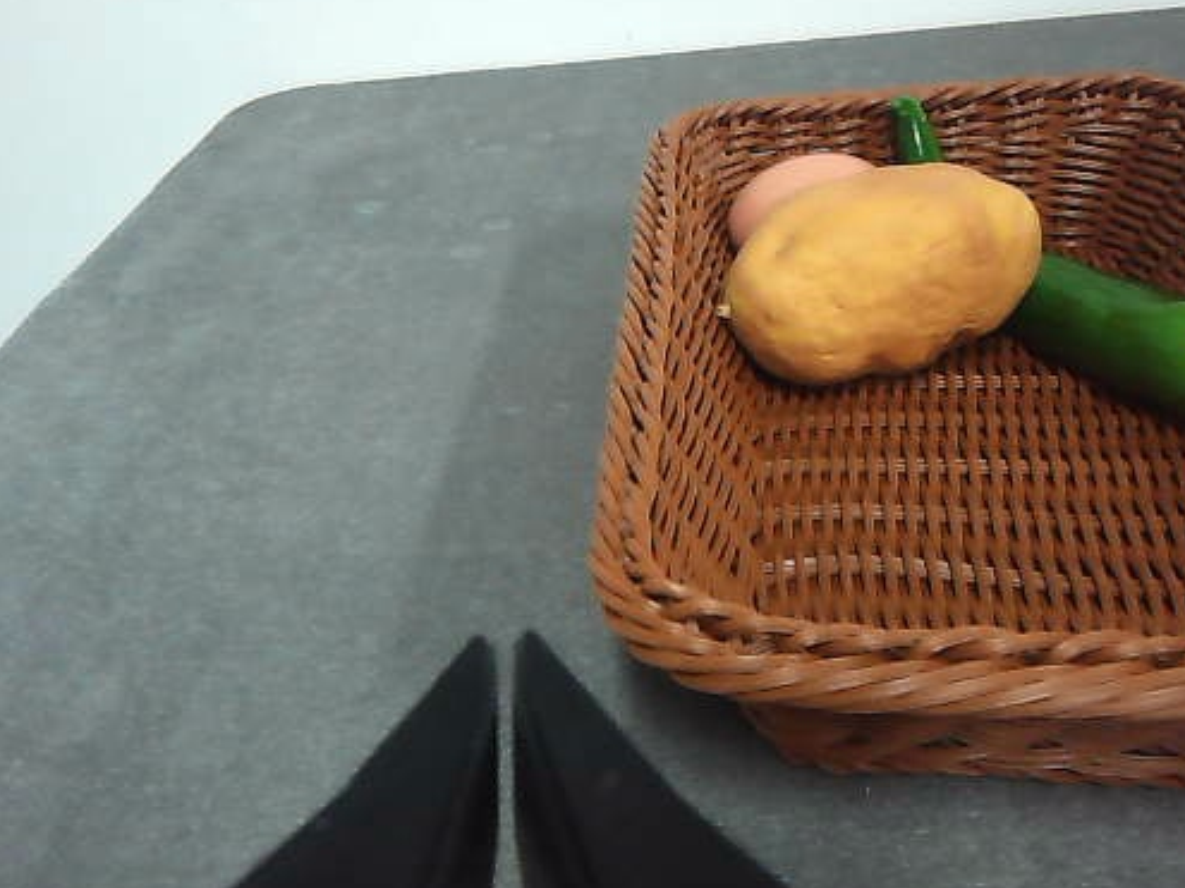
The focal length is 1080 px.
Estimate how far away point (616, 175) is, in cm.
54.4
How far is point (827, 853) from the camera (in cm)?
22.3
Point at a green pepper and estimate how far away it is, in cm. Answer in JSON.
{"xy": [1123, 331], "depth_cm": 30.7}
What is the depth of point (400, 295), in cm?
45.8
